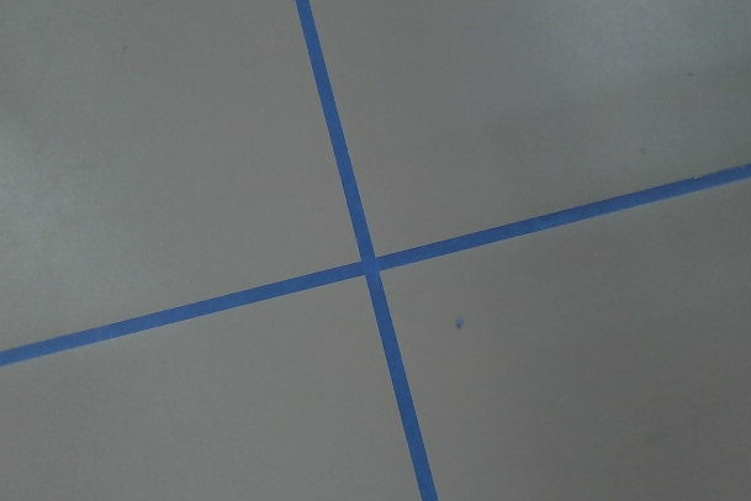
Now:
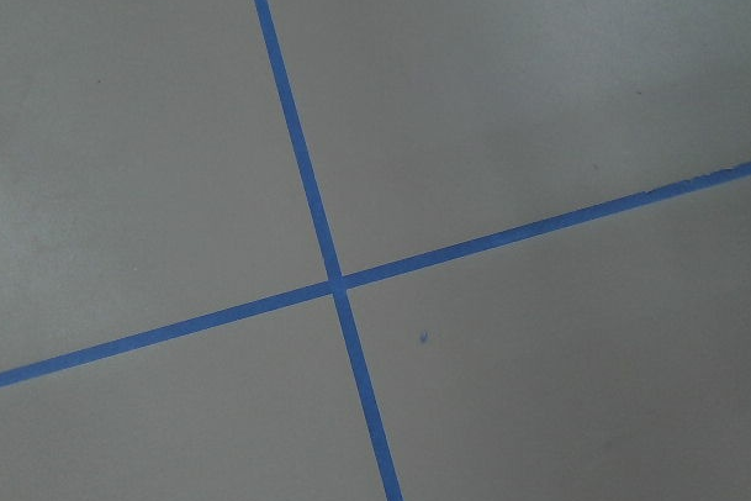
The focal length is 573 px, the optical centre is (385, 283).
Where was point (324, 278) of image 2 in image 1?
[357, 258]
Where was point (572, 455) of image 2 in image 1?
[612, 450]
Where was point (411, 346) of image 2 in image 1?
[446, 331]
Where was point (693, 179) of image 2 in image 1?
[745, 166]
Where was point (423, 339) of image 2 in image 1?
[459, 325]
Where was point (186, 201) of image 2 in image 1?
[215, 175]
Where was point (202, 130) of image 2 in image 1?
[233, 101]
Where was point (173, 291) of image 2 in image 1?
[200, 268]
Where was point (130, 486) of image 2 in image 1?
[152, 468]
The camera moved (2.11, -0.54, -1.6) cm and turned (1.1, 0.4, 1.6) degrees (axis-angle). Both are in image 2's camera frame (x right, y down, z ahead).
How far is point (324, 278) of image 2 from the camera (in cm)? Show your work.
Match in image 1: (357, 258)
Lens distortion: small
Corrected for the turn = (357, 258) rotated by (-1.1, -0.4, -1.6) degrees = (352, 270)
Shift in x = 352 - 324 = 28 px
Pixels from centre = 352 - 385 = -33 px
Depth = (focal length * move right - pixels from centre * move ahead) / shift = (573 * 2.11 - (-33) * (-1.6)) / 28 = (1209.03 - 52.8) / 28 = 1156.23 / 28 = 41.3 cm
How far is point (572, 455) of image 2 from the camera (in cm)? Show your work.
Match in image 1: (612, 450)
Lens distortion: small
Corrected for the turn = (612, 450) rotated by (-1.1, -0.4, -1.6) degrees = (613, 455)
Shift in x = 613 - 572 = 41 px
Pixels from centre = 613 - 385 = 228 px
Depth = (focal length * move right - pixels from centre * move ahead) / shift = (573 * 2.11 - 228 * (-1.6)) / 41 = (1209.03 - (-364.8)) / 41 = 1573.83 / 41 = 38.4 cm
